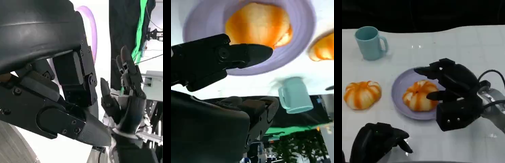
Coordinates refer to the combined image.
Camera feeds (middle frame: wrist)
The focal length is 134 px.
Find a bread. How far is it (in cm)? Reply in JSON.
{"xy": [259, 23], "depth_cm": 16.7}
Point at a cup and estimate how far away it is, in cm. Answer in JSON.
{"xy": [295, 95], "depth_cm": 38.6}
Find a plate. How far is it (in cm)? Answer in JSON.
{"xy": [303, 40], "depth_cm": 23.0}
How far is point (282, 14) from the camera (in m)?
0.17
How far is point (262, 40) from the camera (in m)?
0.17
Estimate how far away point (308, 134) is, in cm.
337.8
